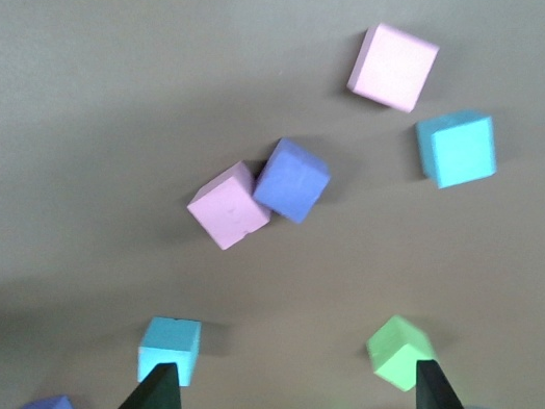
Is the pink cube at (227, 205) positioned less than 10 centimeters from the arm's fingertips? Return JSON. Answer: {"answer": false}
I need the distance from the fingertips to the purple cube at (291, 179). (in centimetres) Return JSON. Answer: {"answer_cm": 26.6}
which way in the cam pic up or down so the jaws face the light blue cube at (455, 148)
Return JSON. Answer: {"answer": "up"}
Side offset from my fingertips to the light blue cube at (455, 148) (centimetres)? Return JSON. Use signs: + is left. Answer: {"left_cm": -14.3}
